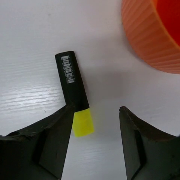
The yellow highlighter at [73, 88] is positioned to the gripper's left.
The yellow highlighter at [73, 88] lies ahead of the gripper tips, along the gripper axis, by 3.3 cm.
